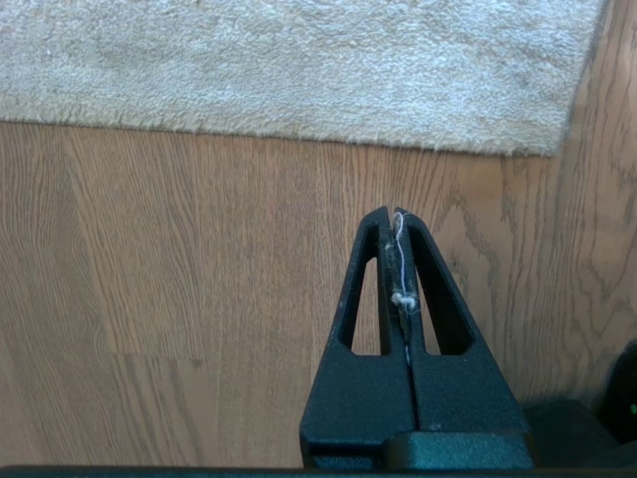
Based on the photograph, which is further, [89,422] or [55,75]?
[89,422]

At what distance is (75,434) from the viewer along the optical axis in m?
0.635

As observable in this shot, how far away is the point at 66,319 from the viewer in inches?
21.75

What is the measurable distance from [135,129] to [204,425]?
1.298 ft

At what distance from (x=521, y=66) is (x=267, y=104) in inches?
8.98

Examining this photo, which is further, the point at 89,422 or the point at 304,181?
the point at 89,422

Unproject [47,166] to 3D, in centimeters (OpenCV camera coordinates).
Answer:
(-28.2, -7.6, 46.9)

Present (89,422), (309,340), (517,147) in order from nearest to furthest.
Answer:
1. (517,147)
2. (309,340)
3. (89,422)

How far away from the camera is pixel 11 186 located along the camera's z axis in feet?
1.597

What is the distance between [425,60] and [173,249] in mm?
327

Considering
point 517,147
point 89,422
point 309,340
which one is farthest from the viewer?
point 89,422

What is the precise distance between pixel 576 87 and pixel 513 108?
0.200ft

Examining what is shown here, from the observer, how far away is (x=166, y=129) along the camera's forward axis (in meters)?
0.428

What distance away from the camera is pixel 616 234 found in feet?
1.383

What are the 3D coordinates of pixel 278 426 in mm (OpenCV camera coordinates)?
(-53, 253, 576)

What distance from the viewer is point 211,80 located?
1.321 feet

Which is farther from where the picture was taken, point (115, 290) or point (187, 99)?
point (115, 290)

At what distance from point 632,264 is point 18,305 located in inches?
28.45

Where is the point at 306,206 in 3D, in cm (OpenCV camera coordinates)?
(-1.1, -3.4, 45.0)

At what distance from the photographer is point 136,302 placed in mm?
524

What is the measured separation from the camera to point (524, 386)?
0.510 metres

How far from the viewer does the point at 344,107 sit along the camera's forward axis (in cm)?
39.4

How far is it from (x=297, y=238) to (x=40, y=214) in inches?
11.24
